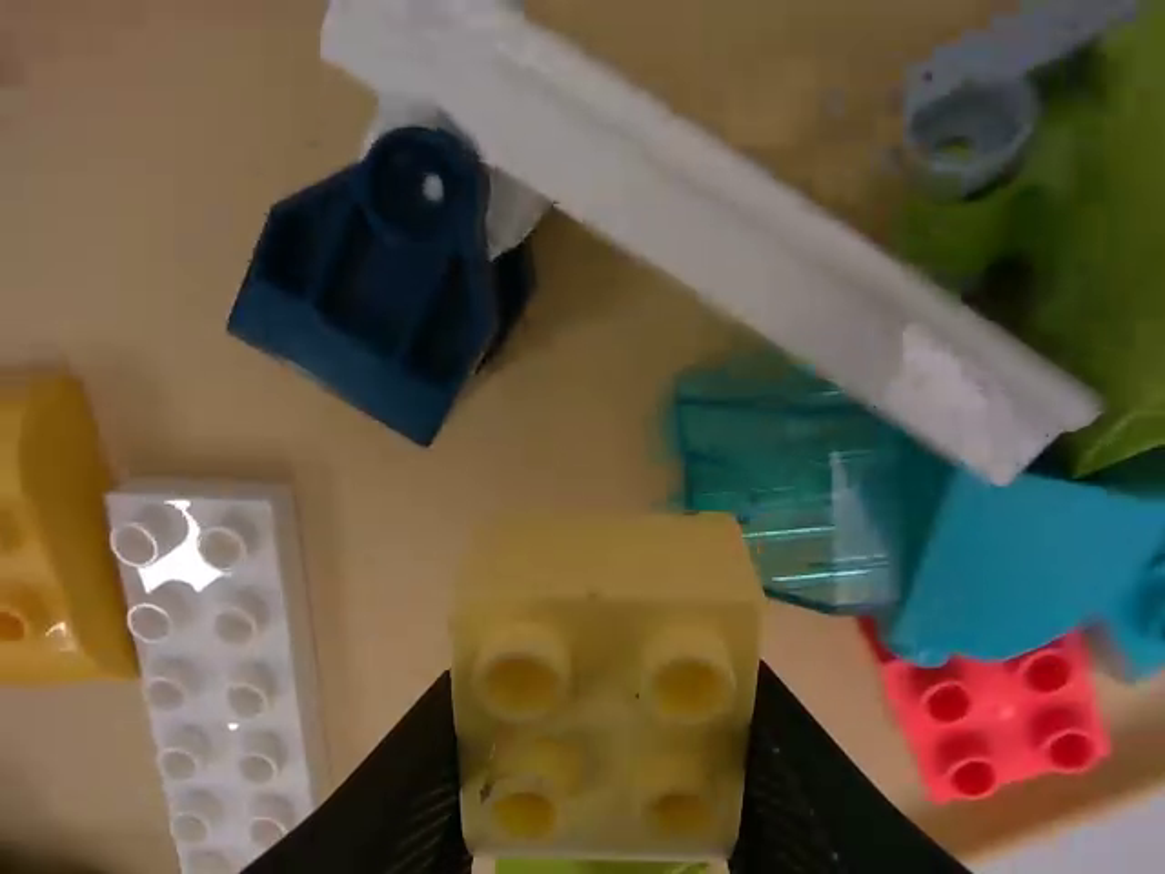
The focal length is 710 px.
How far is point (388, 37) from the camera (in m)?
0.079
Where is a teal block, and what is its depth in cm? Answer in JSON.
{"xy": [785, 481], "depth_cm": 10.7}
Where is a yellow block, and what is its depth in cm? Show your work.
Pixel: (605, 630)
Endpoints: (452, 687), (756, 687)
Span in pixels = 756 - 452 = 304 px
Real span ≈ 3.2 cm
Distance from the camera = focal length · real span / span in pixels = 710 · 3.2 / 304 = 7.5 cm
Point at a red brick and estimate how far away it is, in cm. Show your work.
Pixel: (991, 720)
Endpoints: (896, 716), (1090, 667)
Span in pixels = √((1090 - 896)² + (716 - 667)²) = 200 px
Real span ≈ 3.3 cm
Distance from the camera = focal length · real span / span in pixels = 710 · 3.3 / 200 = 11.7 cm
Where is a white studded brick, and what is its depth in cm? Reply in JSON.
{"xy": [219, 665], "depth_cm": 13.8}
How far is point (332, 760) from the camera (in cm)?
15.8
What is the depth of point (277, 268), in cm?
9.6
